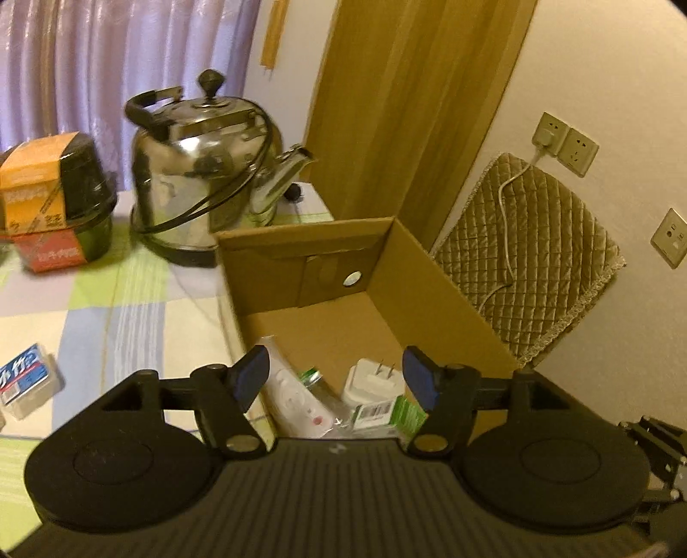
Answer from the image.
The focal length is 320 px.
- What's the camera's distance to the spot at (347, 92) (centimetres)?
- It's 54.8cm away.
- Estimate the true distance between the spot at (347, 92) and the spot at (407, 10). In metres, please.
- 0.215m
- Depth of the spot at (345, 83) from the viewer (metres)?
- Maybe 0.533m.
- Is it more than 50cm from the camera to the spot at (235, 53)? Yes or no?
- Yes.
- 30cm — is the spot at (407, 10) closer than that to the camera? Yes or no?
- No.
